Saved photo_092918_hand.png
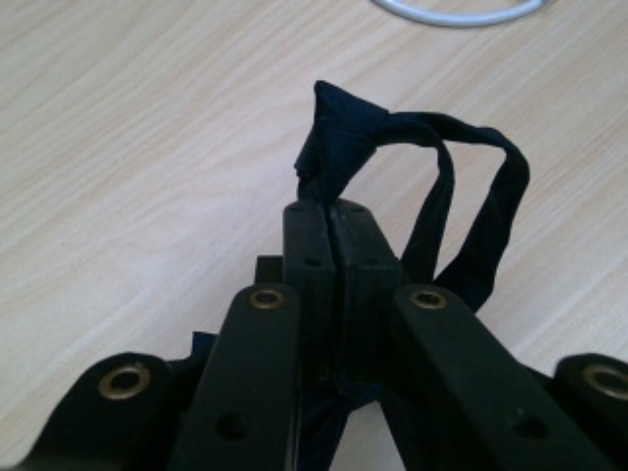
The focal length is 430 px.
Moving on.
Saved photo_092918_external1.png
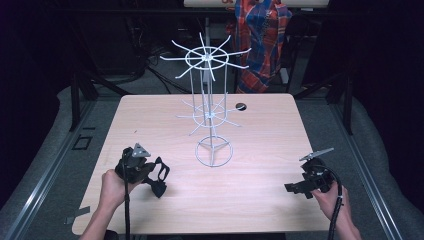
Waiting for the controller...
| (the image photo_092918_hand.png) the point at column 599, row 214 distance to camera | 7.5 inches. |
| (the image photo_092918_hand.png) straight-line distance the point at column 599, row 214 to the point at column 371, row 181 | 3.9 inches. |
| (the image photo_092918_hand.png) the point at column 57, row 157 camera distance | 8.4 inches. |
